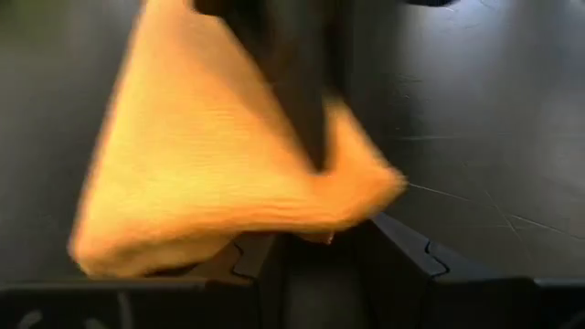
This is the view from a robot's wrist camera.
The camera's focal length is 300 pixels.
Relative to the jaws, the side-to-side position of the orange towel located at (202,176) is 0.039 meters left.
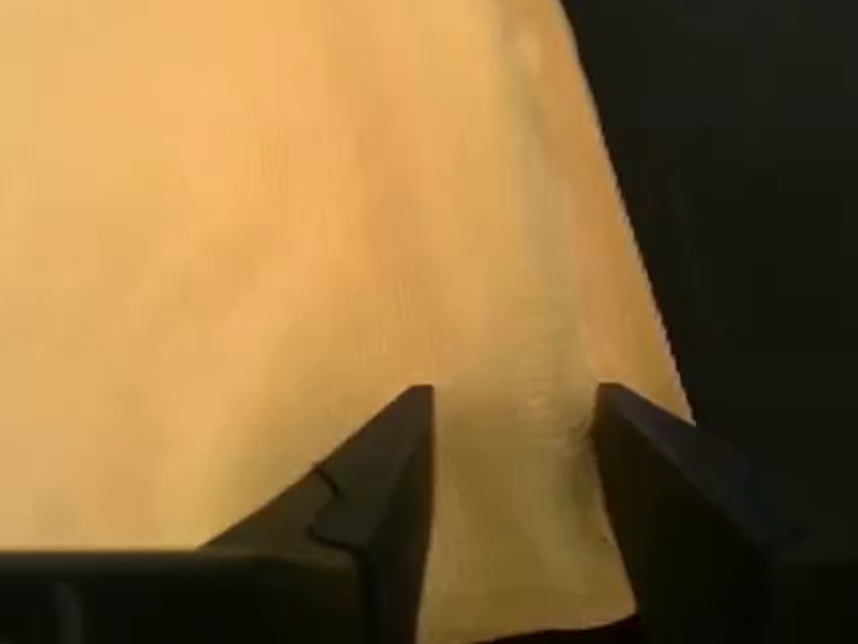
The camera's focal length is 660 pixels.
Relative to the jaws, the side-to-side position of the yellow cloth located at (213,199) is 0.064 meters left.
